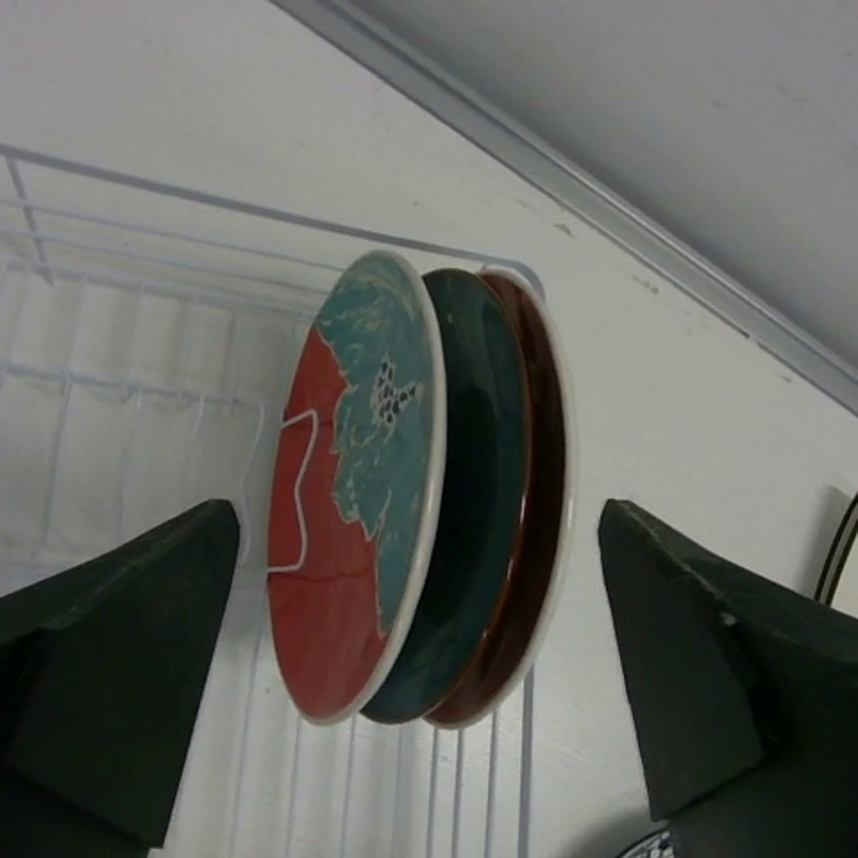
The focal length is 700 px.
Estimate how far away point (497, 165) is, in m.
0.528
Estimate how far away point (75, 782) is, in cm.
8.5
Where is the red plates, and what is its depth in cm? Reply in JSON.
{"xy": [333, 572], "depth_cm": 29.5}
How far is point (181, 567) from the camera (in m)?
0.119
